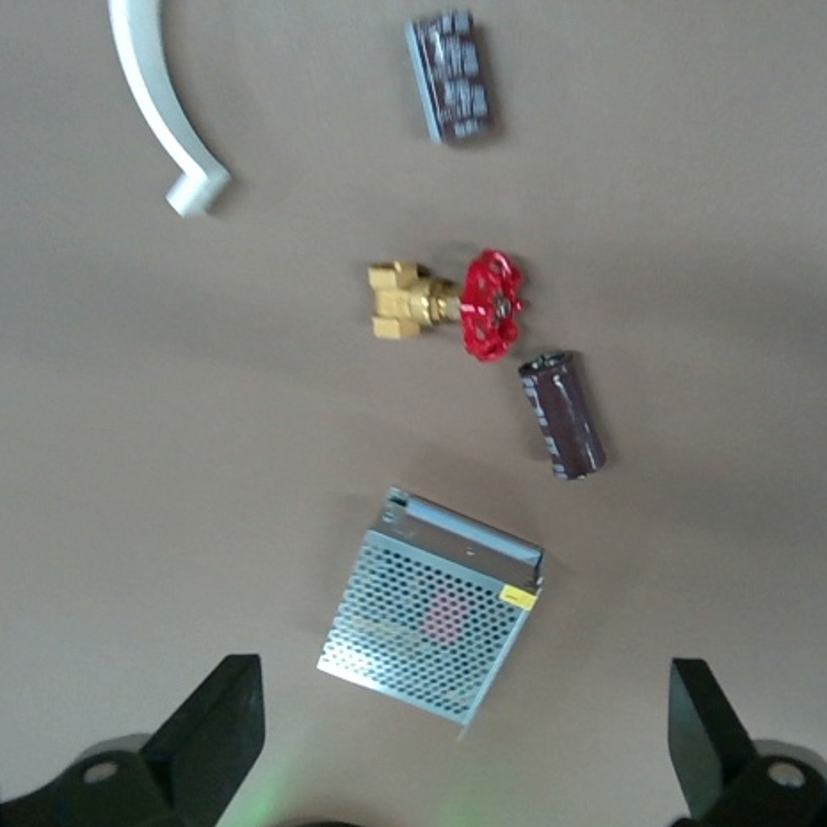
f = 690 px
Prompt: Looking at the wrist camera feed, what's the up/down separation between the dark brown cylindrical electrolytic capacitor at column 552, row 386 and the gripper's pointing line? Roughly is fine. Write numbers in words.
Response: Seven centimetres up

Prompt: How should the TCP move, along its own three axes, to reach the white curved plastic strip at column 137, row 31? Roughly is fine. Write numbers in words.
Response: Fifteen centimetres to the left, twenty-three centimetres up and sixteen centimetres forward

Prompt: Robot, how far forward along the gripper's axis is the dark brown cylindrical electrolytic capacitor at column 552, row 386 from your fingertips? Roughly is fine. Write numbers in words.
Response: Eighteen centimetres

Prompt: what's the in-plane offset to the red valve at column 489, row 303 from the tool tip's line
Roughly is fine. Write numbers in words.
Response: Zero centimetres to the right and eleven centimetres up

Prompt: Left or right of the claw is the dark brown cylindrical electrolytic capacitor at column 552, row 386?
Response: Right

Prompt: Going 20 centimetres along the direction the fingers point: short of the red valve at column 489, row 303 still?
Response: No

